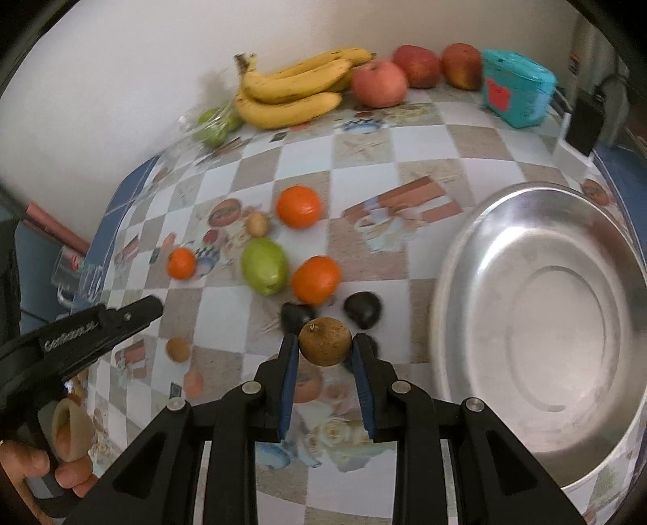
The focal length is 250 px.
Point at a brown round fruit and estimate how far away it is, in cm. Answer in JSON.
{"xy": [324, 339], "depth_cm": 11.4}
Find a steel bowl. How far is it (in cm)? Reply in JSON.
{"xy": [504, 330], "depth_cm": 13.7}
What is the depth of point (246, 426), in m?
0.062
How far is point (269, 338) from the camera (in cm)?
19.4
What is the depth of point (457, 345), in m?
0.138
